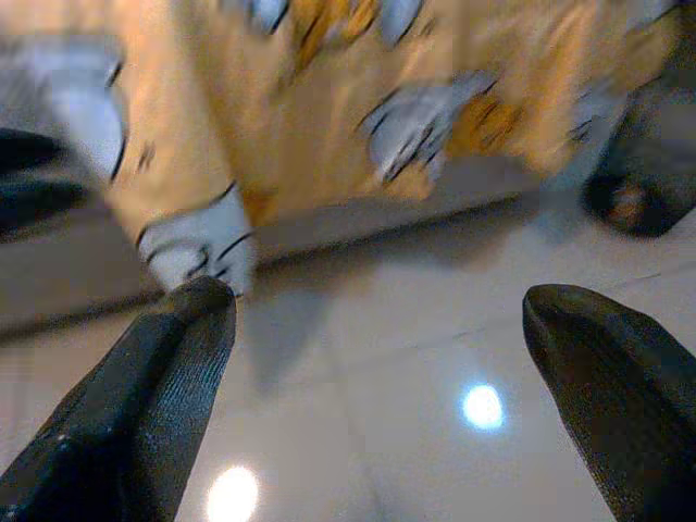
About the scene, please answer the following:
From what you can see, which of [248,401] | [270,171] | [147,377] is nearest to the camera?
[147,377]

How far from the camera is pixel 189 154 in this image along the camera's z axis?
1.768 feet

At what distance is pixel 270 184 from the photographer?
25.46 inches

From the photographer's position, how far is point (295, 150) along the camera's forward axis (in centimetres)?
60.4

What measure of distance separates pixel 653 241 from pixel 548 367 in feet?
3.354

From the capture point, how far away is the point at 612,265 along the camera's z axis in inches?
34.92

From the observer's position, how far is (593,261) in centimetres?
89.3

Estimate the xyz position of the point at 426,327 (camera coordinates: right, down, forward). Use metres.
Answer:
(0.150, 0.128, 0.836)

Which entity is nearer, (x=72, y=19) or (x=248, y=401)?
(x=72, y=19)

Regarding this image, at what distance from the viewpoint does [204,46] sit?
1.621 feet

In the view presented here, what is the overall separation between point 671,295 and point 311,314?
2.263 ft

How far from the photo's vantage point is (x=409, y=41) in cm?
56.7

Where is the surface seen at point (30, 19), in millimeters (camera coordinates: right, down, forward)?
(-322, -246, 454)

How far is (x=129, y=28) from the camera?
1.574ft

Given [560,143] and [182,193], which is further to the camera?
[560,143]

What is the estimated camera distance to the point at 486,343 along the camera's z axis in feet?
2.690

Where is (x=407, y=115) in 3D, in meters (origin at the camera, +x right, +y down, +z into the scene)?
(0.087, -0.208, 0.639)

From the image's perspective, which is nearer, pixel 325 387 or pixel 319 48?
pixel 319 48

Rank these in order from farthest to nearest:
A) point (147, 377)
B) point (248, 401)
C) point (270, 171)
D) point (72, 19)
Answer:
point (248, 401)
point (270, 171)
point (72, 19)
point (147, 377)

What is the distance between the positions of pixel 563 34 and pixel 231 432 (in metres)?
0.795

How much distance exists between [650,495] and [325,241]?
2.714 ft

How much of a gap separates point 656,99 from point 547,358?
101.0 centimetres

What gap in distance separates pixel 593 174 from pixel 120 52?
3.151 feet
